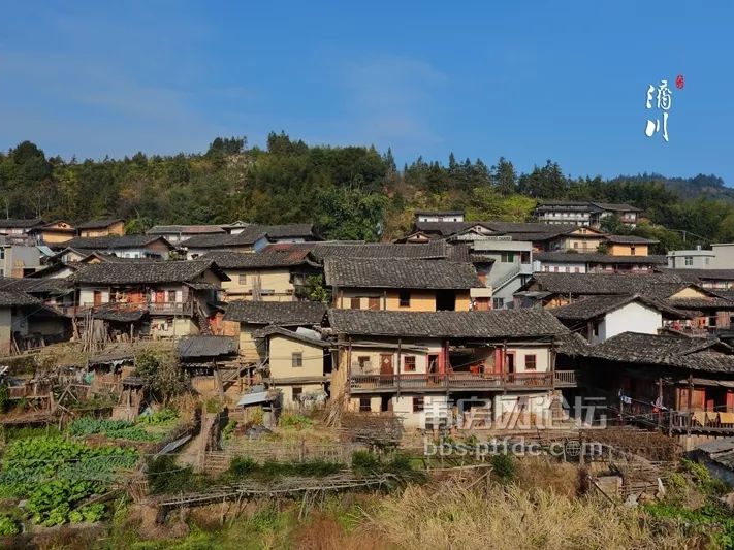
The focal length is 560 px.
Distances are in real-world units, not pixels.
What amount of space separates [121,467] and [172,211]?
205ft

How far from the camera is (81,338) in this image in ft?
111

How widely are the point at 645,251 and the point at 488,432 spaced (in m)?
46.9

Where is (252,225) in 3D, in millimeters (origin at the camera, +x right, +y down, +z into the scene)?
(-13405, -5794, 65354)

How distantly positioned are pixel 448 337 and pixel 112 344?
2014 centimetres

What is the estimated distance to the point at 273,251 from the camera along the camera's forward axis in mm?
46936

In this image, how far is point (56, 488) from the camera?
59.6 ft

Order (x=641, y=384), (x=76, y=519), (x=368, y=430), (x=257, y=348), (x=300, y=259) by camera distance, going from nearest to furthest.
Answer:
(x=76, y=519) → (x=368, y=430) → (x=641, y=384) → (x=257, y=348) → (x=300, y=259)

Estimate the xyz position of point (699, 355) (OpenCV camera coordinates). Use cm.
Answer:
(1337, 324, 2288)

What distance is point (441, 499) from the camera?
1801cm

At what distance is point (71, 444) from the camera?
21758 millimetres

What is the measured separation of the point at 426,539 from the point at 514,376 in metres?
11.7

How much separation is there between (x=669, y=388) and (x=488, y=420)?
25.0 feet

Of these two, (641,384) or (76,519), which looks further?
(641,384)

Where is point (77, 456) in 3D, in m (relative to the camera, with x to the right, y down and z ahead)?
(-10.85, 6.82, 20.84)

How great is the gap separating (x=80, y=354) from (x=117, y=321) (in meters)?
4.61

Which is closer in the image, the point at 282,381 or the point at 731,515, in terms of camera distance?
the point at 731,515

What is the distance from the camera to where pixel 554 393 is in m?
26.6

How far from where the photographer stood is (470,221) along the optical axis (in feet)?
253

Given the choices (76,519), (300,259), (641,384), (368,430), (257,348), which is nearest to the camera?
(76,519)

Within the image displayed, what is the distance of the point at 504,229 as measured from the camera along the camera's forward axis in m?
65.9

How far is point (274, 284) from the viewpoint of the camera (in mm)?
41643

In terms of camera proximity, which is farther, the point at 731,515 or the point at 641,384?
the point at 641,384
